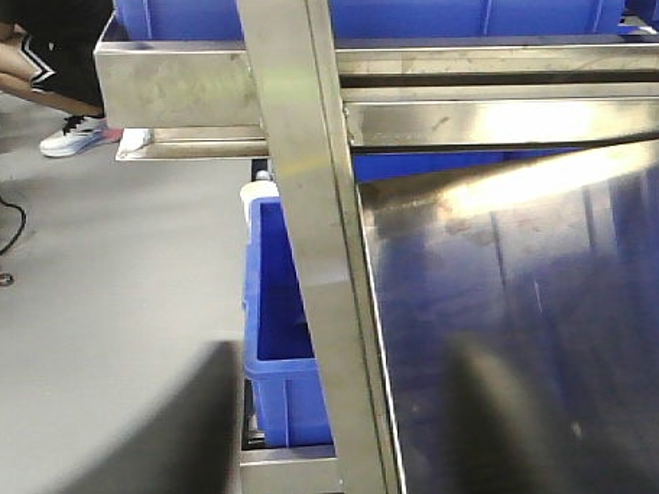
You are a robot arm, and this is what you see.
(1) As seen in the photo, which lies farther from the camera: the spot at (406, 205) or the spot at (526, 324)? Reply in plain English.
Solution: The farther one is the spot at (406, 205).
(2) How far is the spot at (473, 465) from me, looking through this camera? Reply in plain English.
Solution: About 4.1 inches.
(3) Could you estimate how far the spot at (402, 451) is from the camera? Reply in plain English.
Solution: The spot at (402, 451) sits about 14.9 inches away.
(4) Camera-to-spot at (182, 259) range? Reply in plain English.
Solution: Approximately 74.9 inches.
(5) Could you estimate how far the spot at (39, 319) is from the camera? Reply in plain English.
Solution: That's 70.4 inches.
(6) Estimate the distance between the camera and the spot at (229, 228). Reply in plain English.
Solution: About 77.9 inches from the camera.
